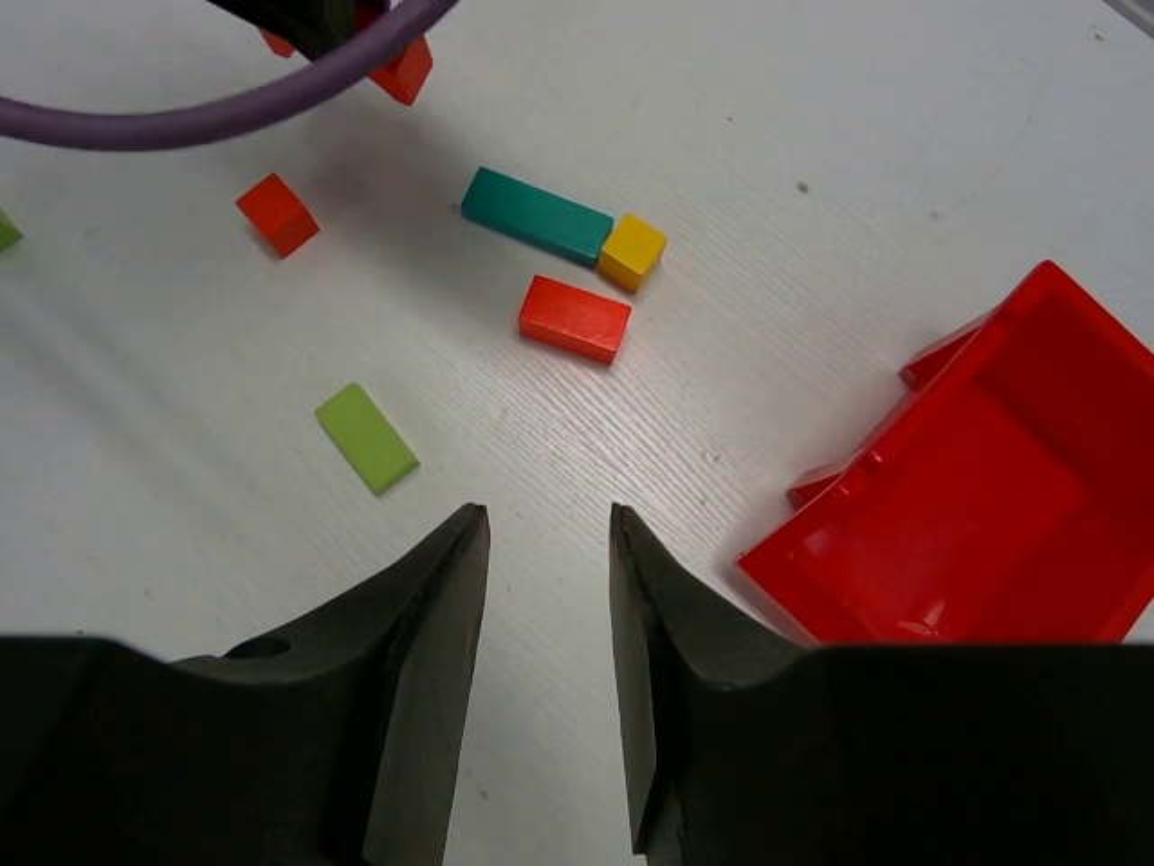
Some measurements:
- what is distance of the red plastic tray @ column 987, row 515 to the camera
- Its depth is about 0.350 meters.
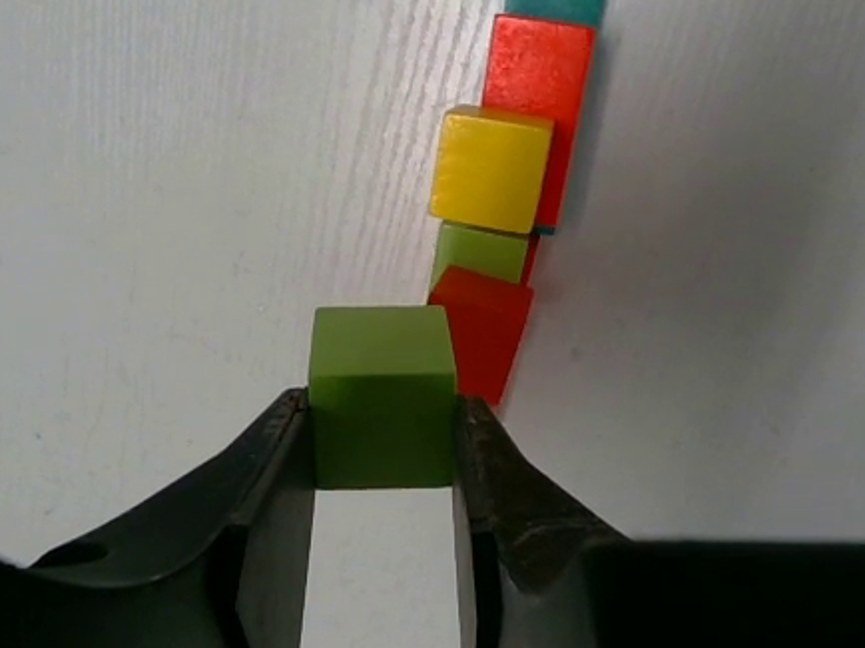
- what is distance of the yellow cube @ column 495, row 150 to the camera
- Its depth is about 0.177 meters.
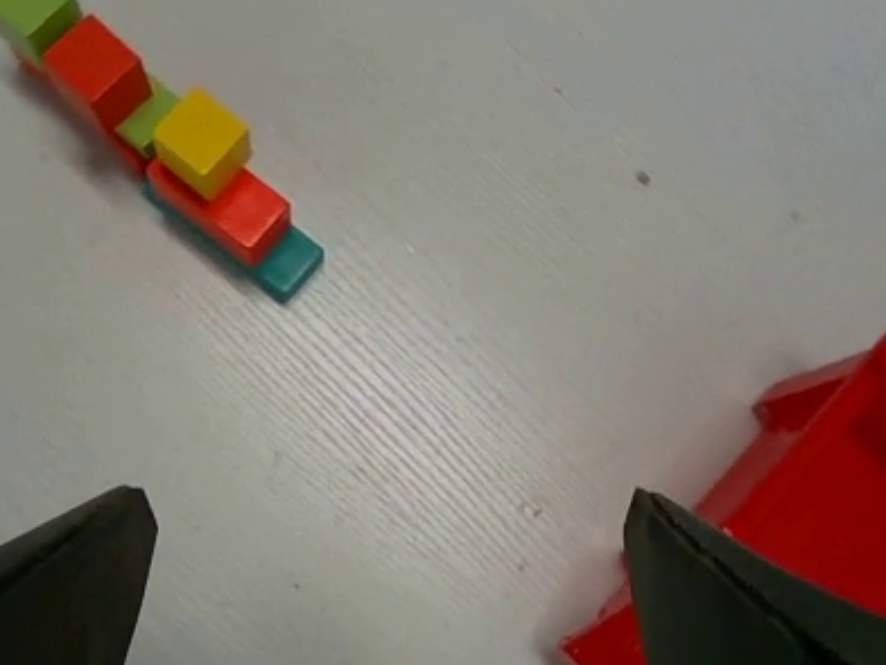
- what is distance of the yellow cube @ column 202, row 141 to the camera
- Its depth is about 0.310 meters.
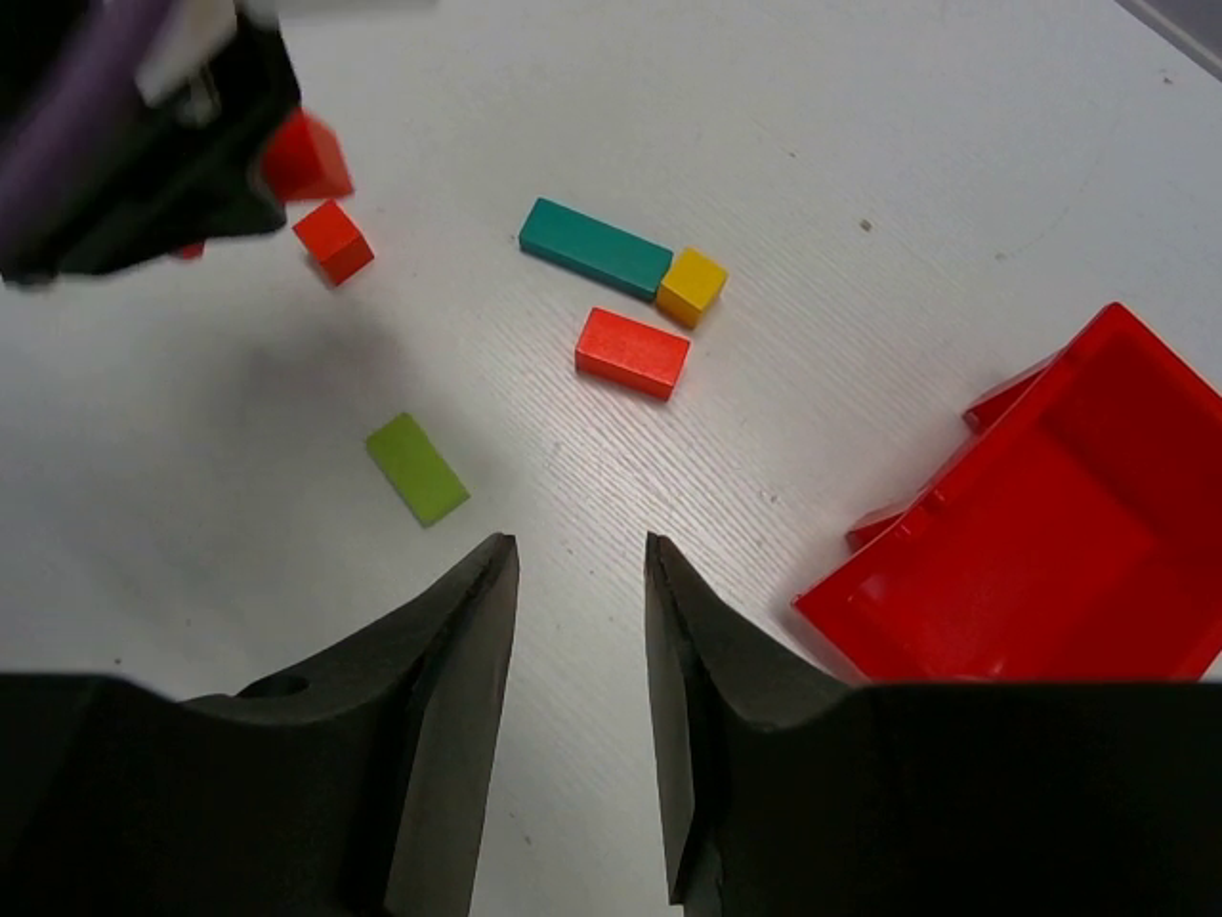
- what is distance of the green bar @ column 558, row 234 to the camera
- Its depth is about 0.376 meters.
